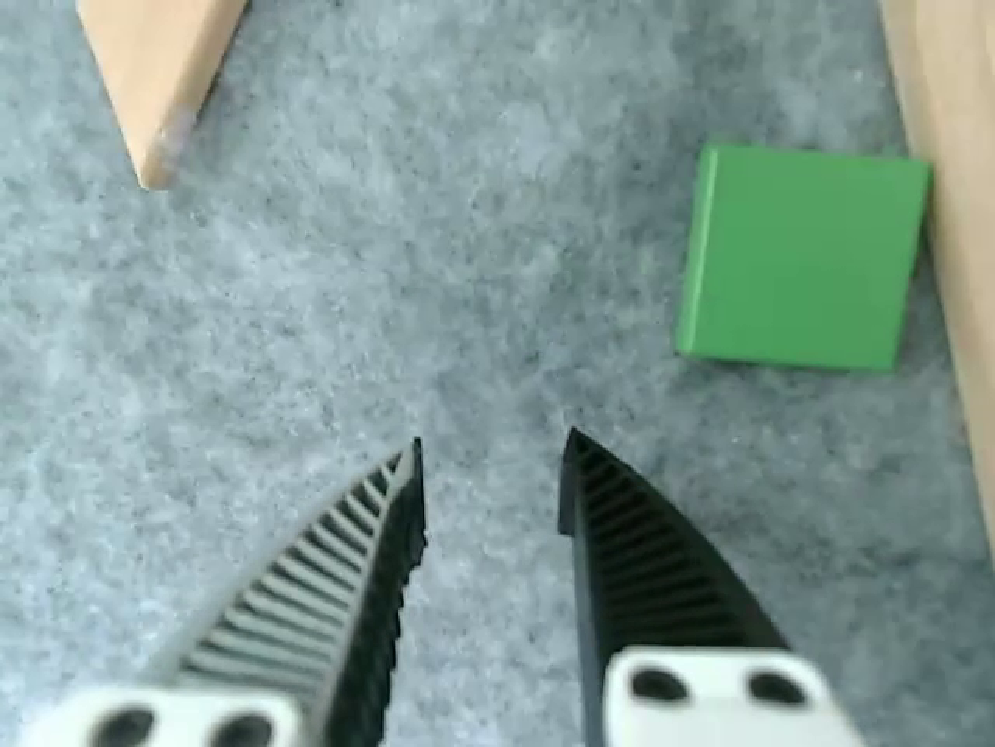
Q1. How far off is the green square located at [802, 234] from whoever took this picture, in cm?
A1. 11.7cm

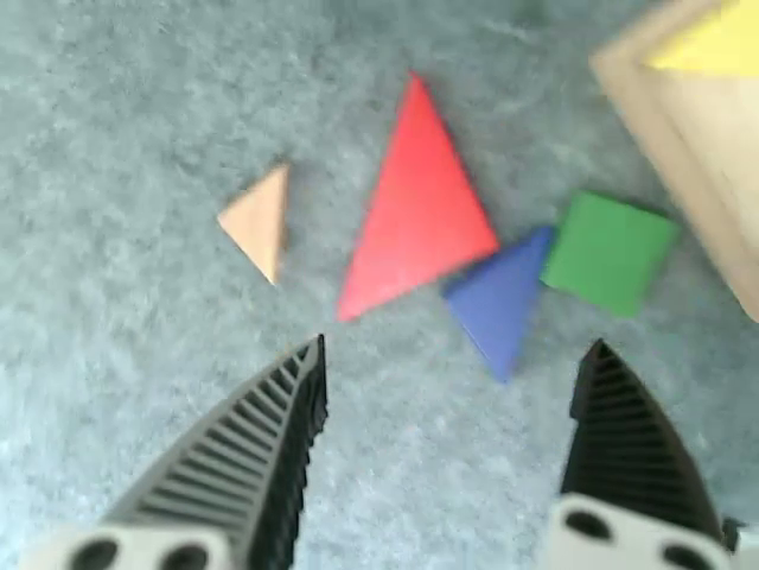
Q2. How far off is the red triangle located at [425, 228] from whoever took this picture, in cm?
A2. 19.8cm

